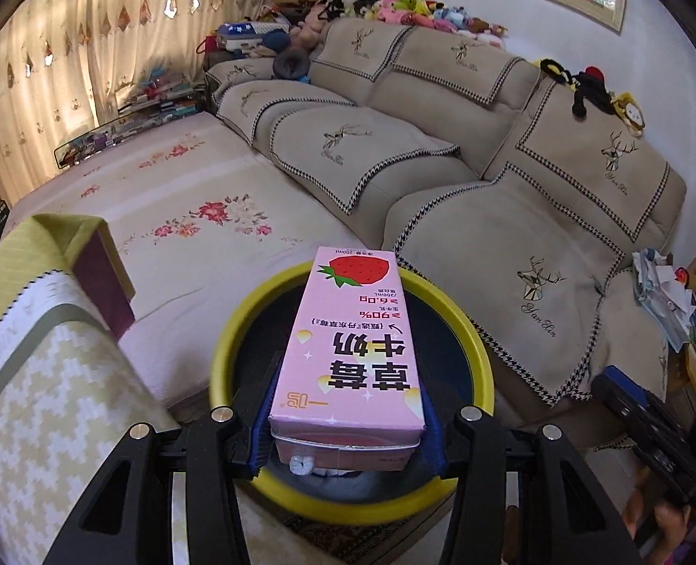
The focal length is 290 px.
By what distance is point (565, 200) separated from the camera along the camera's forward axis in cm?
78.9

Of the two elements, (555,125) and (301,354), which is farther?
(555,125)

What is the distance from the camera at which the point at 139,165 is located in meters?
1.205

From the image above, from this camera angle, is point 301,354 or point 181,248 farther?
point 181,248

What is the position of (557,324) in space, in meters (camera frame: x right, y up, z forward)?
(0.506, -0.097, 0.551)

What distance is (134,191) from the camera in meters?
1.052

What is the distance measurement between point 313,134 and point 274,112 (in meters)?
0.339

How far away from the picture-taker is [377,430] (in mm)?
78

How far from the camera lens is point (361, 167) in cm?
83.8

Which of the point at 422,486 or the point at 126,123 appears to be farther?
the point at 126,123

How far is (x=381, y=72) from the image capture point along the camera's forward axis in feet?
4.038

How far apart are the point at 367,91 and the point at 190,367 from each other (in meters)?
1.528

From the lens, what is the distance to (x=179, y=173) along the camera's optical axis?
1163 millimetres

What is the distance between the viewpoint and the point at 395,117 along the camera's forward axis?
4.057ft

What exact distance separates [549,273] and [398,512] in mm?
727

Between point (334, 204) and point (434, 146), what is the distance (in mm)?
456

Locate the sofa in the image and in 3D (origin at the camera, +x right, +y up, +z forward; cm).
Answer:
(508, 226), at (46.0, 16.4, 72.2)

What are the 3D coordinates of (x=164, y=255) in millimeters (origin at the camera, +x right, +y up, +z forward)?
(-630, 97, 842)

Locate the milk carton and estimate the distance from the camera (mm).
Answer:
[347, 342], 106 mm
